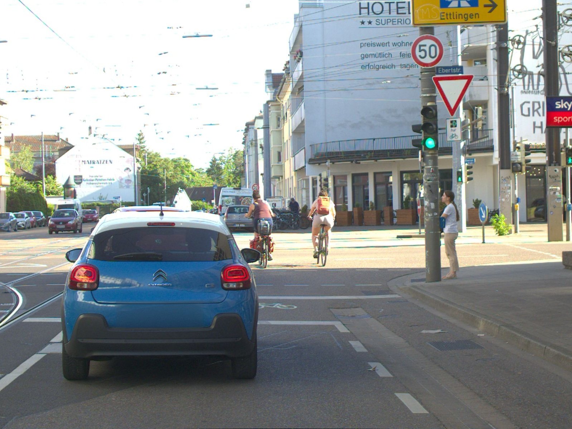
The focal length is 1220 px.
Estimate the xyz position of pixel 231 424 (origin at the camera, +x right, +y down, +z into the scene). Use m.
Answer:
(-0.39, 1.47, 8.64)

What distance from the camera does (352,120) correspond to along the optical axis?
72579 mm

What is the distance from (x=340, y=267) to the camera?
91.1 ft

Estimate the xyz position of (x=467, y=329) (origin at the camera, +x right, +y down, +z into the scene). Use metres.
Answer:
(2.22, 1.40, 14.97)

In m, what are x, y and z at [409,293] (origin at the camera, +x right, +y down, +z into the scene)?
(2.10, 1.33, 20.81)

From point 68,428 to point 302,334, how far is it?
6.63 meters

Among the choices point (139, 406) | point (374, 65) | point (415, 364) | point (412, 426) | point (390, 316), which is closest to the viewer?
point (412, 426)

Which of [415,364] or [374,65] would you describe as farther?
[374,65]

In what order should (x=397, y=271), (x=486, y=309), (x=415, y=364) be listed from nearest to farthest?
(x=415, y=364) → (x=486, y=309) → (x=397, y=271)

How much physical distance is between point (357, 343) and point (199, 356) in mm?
4204

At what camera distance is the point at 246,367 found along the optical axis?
1031cm

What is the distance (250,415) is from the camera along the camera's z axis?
29.7 feet

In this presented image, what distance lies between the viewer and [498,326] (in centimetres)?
1418

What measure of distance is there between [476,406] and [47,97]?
3495 centimetres

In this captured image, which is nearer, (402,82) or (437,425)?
(437,425)

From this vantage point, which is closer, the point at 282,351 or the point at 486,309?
the point at 282,351

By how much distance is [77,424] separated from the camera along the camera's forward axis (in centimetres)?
863

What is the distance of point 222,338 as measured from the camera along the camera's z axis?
10.0m

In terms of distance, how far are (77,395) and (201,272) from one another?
1399 mm

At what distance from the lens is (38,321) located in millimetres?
15939

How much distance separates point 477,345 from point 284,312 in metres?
4.85

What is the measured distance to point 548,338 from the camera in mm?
12637

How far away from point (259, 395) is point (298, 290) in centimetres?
1177
